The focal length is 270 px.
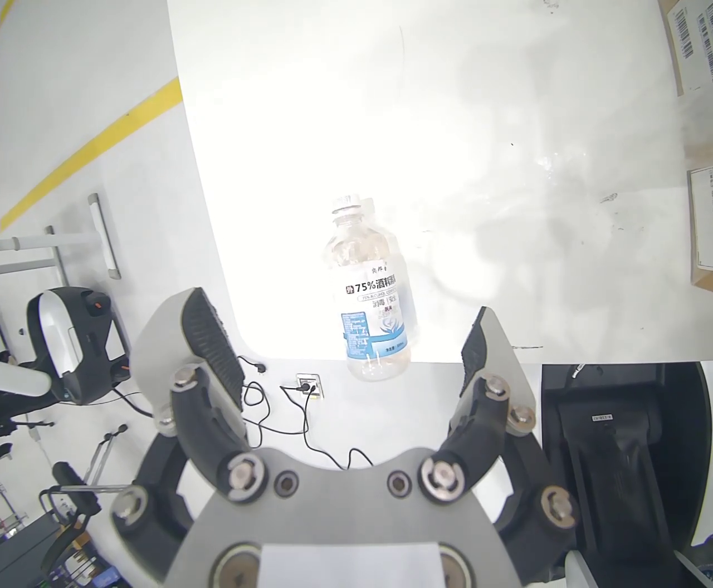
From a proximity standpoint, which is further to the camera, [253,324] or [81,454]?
[81,454]

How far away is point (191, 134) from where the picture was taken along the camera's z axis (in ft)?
1.11

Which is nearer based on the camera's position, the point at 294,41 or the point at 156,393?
the point at 156,393

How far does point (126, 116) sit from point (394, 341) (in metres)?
2.05

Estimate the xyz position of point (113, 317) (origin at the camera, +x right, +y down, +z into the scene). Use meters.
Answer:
(-1.455, 0.130, 1.597)

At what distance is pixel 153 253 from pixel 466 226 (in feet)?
5.82

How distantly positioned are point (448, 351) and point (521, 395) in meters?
0.21

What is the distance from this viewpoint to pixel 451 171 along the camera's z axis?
243 millimetres

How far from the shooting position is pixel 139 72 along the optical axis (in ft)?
4.34

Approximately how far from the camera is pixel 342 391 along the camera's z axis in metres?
1.12

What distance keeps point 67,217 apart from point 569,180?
9.314 ft

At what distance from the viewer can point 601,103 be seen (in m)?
0.19

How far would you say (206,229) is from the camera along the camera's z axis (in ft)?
4.28

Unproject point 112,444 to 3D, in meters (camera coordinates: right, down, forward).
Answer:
(-2.016, 1.267, 2.148)

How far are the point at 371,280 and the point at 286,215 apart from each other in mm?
144

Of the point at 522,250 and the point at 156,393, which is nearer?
the point at 156,393

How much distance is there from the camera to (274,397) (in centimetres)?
126.7

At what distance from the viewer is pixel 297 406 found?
1.22m

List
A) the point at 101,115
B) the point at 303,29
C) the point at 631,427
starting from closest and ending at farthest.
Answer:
1. the point at 303,29
2. the point at 631,427
3. the point at 101,115

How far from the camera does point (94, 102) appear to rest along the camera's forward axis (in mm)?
1531

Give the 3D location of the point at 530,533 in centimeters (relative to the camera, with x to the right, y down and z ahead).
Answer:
(4.5, 5.8, 6.0)

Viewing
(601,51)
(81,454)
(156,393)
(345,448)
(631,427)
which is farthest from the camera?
(81,454)

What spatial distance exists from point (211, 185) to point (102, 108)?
203.6cm
